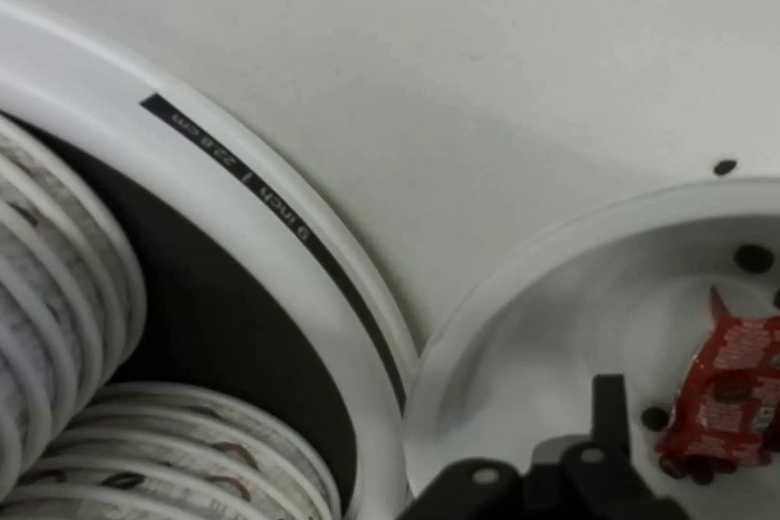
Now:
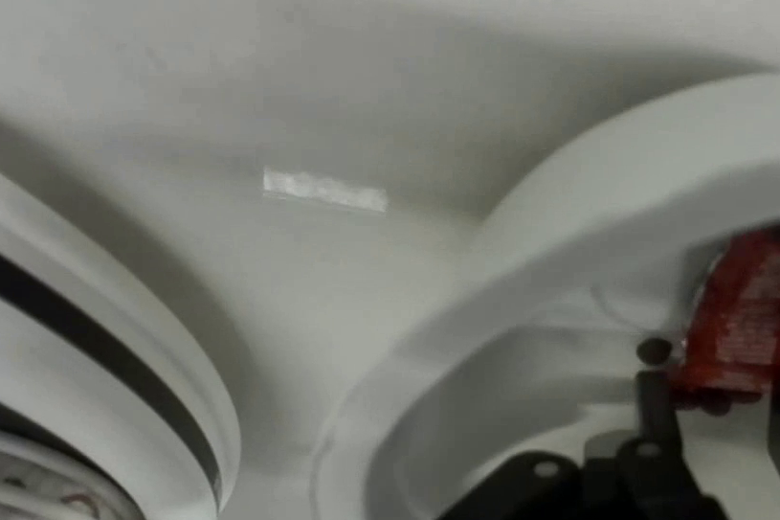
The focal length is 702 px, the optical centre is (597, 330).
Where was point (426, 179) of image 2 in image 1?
[592, 322]
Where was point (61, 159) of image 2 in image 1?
[402, 281]
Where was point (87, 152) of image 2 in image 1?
[417, 279]
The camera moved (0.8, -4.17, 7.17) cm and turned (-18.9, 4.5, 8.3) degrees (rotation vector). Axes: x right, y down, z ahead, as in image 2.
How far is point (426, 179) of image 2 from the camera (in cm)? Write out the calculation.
In image 1: (592, 322)
Lens distortion: small
Corrected for the turn = (592, 322) rotated by (18.9, -4.5, -8.3) degrees = (516, 86)
Disparity in y = 86 - 179 = -93 px
Pixels from centre = 86 - 330 = -244 px
Depth = (focal length * move down - pixels from centre * move ahead) / disparity = (702 * (-4.17) - (-244) * 7.17) / (-93) = (-2927.34 - (-1749.48)) / (-93) = -1177.86 / (-93) = 12.7 cm
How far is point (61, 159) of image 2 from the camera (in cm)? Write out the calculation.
In image 1: (402, 281)
Lens distortion: small
Corrected for the turn = (402, 281) rotated by (18.9, -4.5, -8.3) degrees = (300, 67)
Disparity in x = 300 - 61 = 239 px
Pixels from centre = 300 - 597 = -297 px
Depth = (focal length * move right - pixels from centre * move ahead) / disparity = (702 * 0.8 - (-297) * 7.17) / 239 = (561.6 - (-2129.49)) / 239 = 2691.09 / 239 = 11.3 cm
